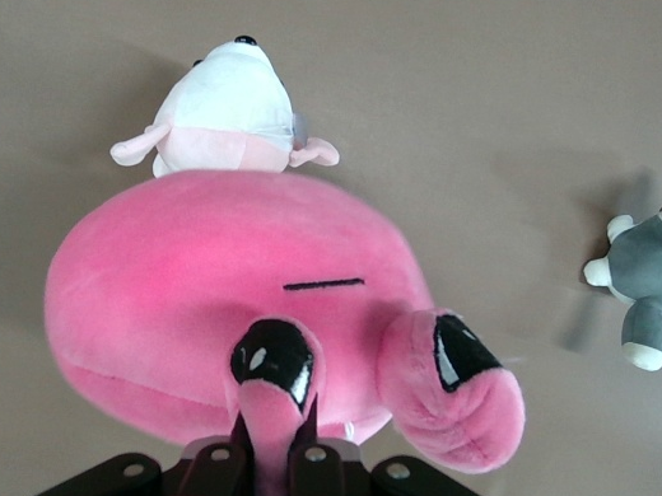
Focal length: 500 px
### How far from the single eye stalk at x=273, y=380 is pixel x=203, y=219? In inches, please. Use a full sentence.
The distance separating pixel x=203, y=219 and the single eye stalk at x=273, y=380 is roughly 3.3 inches.

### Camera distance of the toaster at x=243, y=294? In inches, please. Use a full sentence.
I can't see the toaster here.

